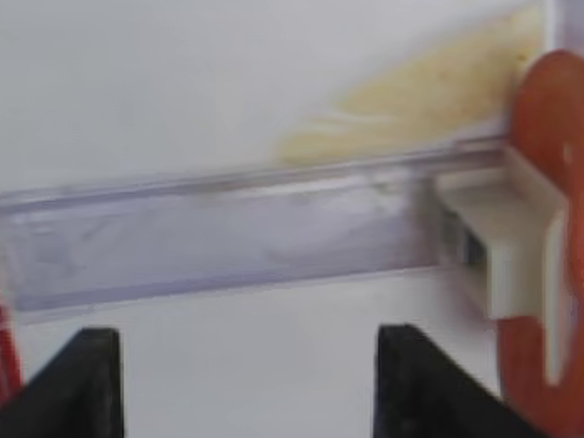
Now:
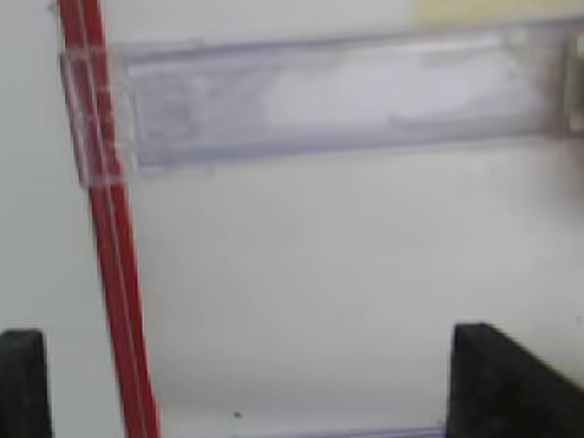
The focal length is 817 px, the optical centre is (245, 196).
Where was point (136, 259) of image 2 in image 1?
hidden
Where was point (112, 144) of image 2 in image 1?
out of view
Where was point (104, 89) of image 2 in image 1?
out of view
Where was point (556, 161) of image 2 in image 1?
[436, 285]
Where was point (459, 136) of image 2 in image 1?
[336, 266]
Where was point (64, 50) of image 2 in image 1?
out of view
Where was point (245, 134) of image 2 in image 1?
[122, 275]
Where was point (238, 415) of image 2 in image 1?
out of view
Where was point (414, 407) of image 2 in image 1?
out of view
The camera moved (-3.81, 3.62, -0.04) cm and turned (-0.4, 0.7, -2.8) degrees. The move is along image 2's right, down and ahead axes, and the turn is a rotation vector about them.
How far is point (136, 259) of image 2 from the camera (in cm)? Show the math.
Match in image 1: hidden, so can't triangulate
Depth ≈ 24.4 cm
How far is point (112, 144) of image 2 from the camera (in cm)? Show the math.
Match in image 1: out of view, so can't triangulate
Depth ≈ 23.0 cm
